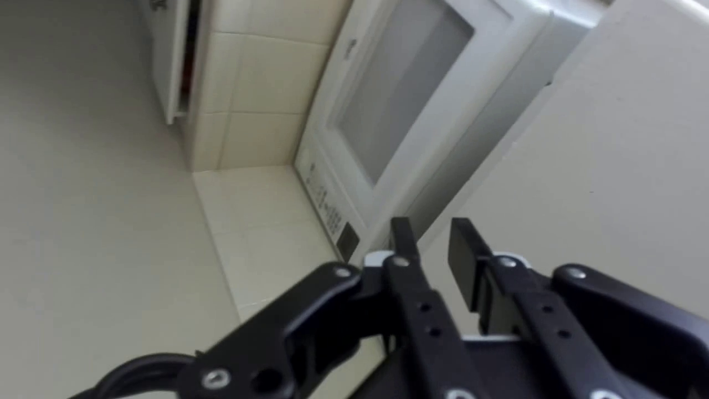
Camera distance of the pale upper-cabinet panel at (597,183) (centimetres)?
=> 40.2
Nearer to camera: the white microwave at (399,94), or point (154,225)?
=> white microwave at (399,94)
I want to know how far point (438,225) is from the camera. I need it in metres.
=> 0.583
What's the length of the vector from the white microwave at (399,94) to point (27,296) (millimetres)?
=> 581
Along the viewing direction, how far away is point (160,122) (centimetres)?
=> 83.4
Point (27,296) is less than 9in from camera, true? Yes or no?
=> no
